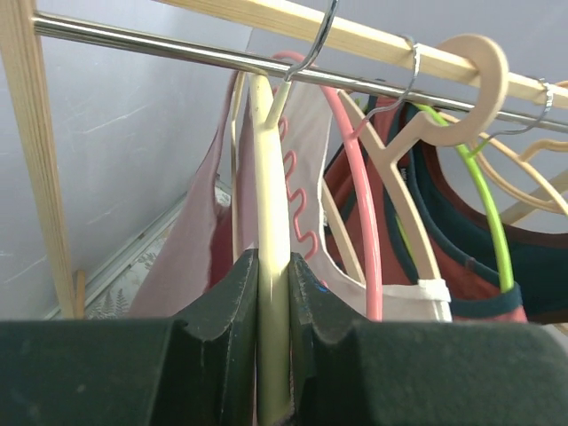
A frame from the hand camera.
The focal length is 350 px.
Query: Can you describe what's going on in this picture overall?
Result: A clothes rack holds several hangers in beige, pink and green, some with garments or fabric on them. Dark gripper fingers reach in from the bottom, around a pale yellow hanger at the front. Behind it all is a plain greyish wall.
Query: Is the spot at 425,122 set back farther from the camera than the spot at 27,203? Write 1 for yes and 0 for no.
Result: 0
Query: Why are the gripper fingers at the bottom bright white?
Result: They aren't white; the gripper fingers are black.
Query: does the spot at 302,222 sit closer to the lens than the spot at 86,295 does
Write 1 for yes and 0 for no.
Result: 1
Query: Do you think the metal rail @ 160,46 or the spot at 440,113 is closer to the camera?
Result: the metal rail @ 160,46
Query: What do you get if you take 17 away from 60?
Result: 43
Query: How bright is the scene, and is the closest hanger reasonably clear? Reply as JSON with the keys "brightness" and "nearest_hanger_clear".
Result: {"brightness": "well lit", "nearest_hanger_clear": true}
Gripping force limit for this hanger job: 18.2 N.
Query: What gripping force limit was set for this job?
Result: 18.2 N
Query: What distance is the spot at 60,261 from the camera at?
Result: 12.1 inches
